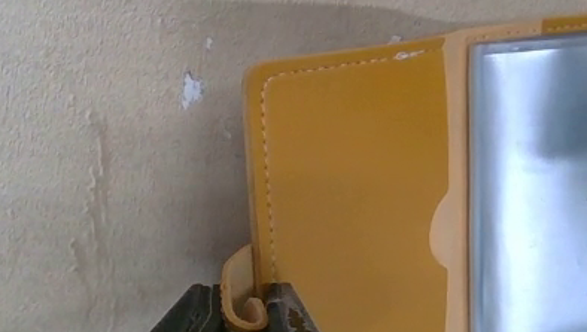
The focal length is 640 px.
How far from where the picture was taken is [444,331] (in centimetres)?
18.2

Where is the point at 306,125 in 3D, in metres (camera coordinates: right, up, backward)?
(0.003, 0.009, -0.143)

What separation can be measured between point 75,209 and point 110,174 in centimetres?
1.2

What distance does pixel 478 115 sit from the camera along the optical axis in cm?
17.7

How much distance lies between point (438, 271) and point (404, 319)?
0.053 ft

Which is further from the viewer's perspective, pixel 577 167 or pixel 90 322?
pixel 577 167

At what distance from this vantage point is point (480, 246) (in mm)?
184

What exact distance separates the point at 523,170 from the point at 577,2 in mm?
53

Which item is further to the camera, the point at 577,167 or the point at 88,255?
the point at 577,167

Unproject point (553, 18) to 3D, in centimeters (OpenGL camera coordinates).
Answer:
(7.4, 4.2, -18.5)

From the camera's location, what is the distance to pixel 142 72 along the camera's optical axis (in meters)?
0.154

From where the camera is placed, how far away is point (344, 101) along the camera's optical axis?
14.7 centimetres

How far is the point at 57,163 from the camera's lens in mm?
152

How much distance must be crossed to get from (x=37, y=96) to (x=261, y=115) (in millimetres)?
53

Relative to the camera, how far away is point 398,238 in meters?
0.165

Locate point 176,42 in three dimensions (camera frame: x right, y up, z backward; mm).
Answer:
(-28, 30, -155)

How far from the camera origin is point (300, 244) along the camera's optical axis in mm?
149

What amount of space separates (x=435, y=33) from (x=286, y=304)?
9.2cm

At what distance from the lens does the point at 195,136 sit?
0.529ft

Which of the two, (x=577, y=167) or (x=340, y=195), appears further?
(x=577, y=167)
